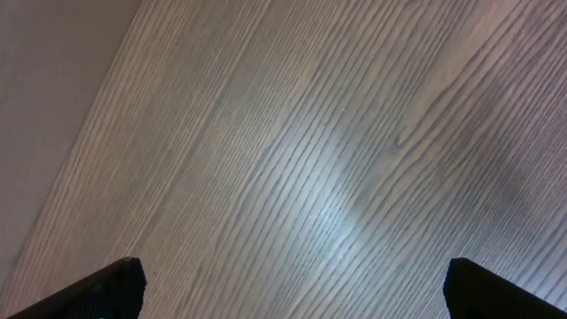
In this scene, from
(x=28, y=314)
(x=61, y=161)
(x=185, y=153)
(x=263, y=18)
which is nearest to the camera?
(x=28, y=314)

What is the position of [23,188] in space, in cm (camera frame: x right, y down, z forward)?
(-34.9, 3.9, 43.0)

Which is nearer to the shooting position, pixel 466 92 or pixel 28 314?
pixel 28 314

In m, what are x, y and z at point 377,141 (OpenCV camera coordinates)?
(0.100, -0.019, 0.333)

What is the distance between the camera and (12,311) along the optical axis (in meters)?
0.477

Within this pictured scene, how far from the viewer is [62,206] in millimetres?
453

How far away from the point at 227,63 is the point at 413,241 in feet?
0.950

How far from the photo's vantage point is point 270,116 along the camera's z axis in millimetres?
367

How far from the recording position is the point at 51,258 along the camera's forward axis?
458 millimetres

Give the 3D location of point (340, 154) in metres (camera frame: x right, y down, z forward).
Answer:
(0.062, -0.006, 0.344)

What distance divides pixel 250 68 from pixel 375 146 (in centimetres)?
17.1

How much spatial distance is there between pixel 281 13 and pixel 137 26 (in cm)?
20.0

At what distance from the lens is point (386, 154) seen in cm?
33.0

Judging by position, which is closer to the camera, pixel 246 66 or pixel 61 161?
pixel 246 66

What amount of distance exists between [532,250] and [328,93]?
249 millimetres

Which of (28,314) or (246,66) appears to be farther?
(246,66)

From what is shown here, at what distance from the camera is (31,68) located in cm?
36.5

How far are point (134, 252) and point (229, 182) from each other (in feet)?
0.544

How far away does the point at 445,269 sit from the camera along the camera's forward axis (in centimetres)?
31.2

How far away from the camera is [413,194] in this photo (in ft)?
1.055

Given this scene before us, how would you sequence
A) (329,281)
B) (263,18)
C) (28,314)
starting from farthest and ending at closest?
(263,18) > (329,281) > (28,314)

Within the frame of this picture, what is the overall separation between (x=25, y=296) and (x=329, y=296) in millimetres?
451

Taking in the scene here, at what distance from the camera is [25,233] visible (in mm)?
468
